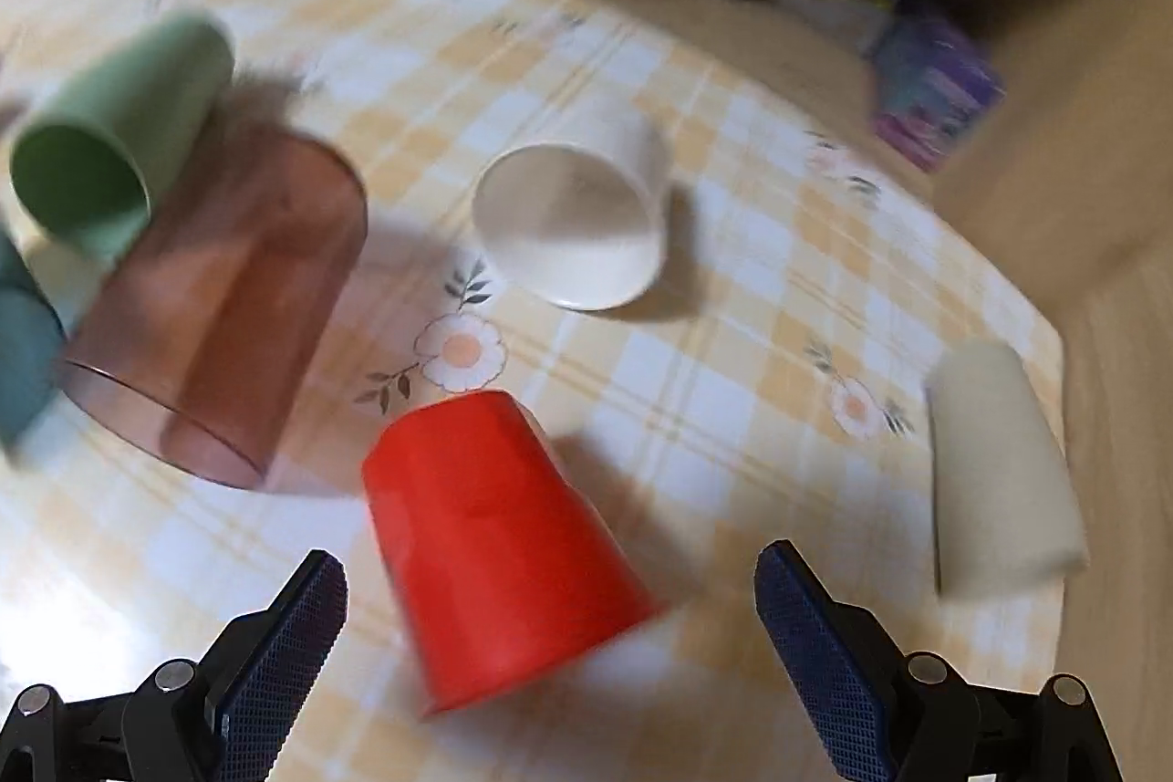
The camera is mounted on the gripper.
How wide does the hand have to open to take the red cup at pixel x=511, y=576?
4.9 cm
